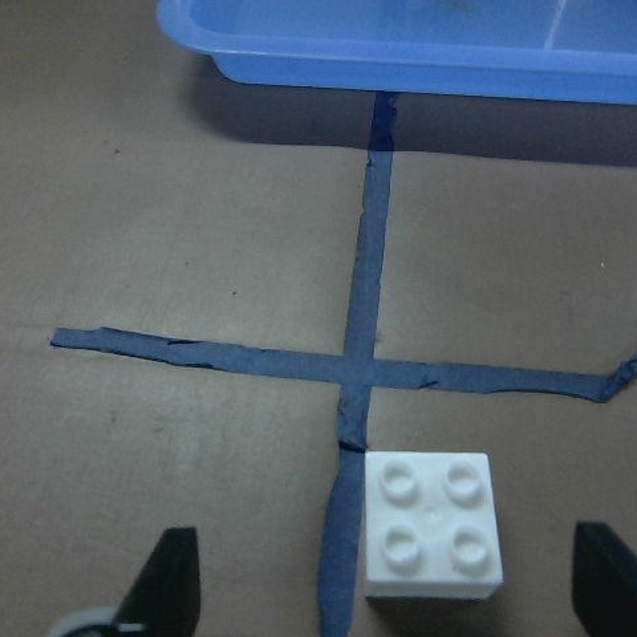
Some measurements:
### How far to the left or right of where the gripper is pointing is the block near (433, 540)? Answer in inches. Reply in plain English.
Best guess: 0.4 inches to the right.

